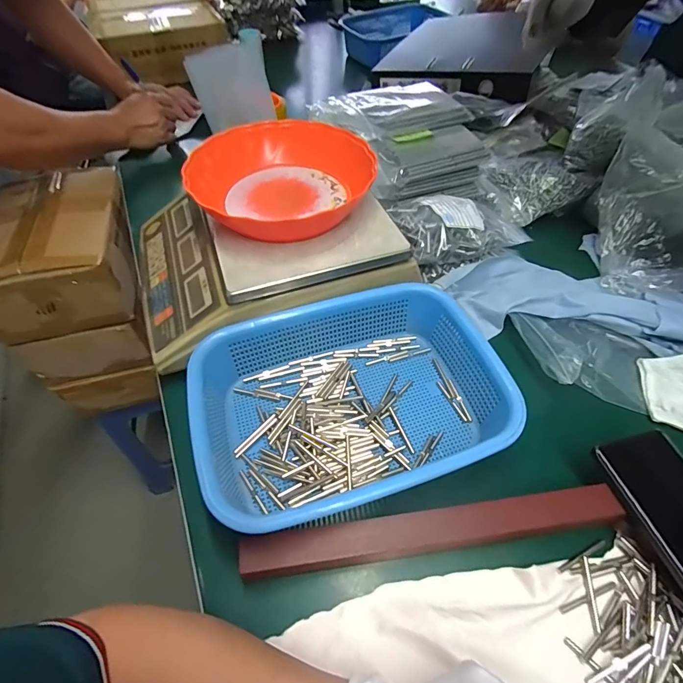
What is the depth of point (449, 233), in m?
0.506
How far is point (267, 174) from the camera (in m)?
0.430
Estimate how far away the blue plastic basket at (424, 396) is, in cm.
39.2
